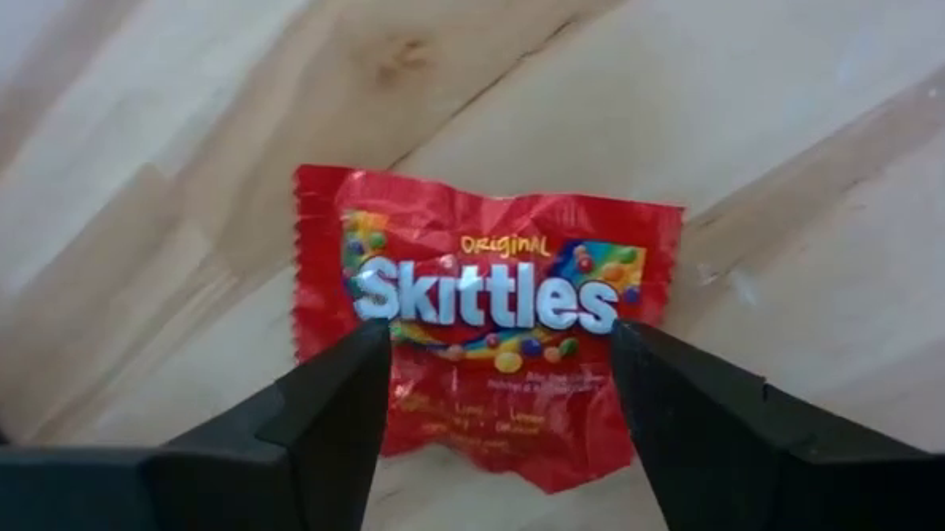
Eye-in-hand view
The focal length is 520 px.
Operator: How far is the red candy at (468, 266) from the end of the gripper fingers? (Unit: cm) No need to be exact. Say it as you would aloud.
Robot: Two centimetres.
